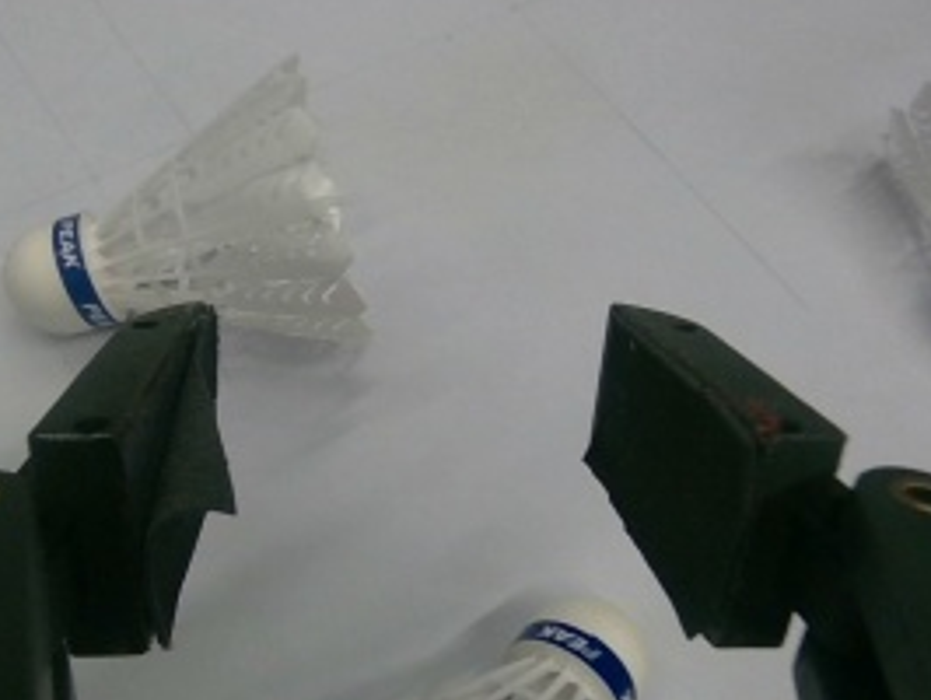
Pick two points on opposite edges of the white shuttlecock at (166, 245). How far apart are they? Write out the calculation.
True size ≈ 7.9 cm
Endpoints: (8, 292), (338, 196)
Size in pixels = √((338 − 8)² + (292 − 196)²) = 344 px
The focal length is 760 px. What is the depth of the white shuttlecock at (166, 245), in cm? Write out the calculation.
Depth = focal length × true size ÷ size in pixels = 760 × 7.9 ÷ 344 = 17.5 cm
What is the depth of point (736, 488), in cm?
8.0
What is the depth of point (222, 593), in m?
0.17
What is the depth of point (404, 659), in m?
0.17
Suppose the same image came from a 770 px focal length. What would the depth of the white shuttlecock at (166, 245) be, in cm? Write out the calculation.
Depth = focal length × true size ÷ size in pixels = 770 × 7.9 ÷ 344 = 17.7 cm
